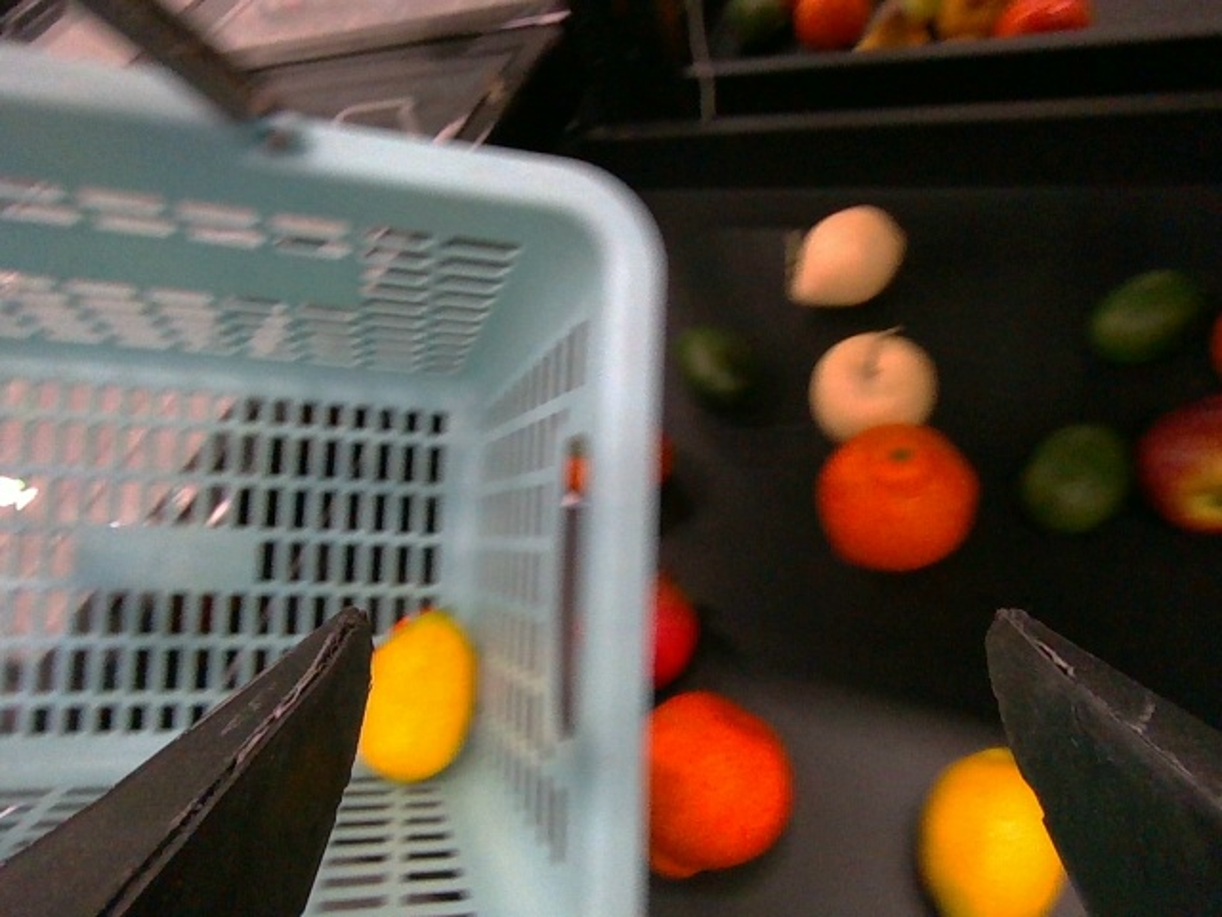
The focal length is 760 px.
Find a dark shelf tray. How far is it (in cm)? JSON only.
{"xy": [800, 574], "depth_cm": 53.5}
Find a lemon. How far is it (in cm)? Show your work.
Pixel: (421, 692)
Opposite edges: (409, 783), (435, 608)
Size in pixels = √((435 − 409)² + (783 − 608)²) = 177 px
Physical size ≈ 8.9 cm
Distance from the camera = focal length × physical size ÷ size in pixels = 760 × 8.9 ÷ 177 = 38.2 cm
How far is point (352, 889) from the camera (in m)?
0.30
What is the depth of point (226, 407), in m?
0.40
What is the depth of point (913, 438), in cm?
47.6
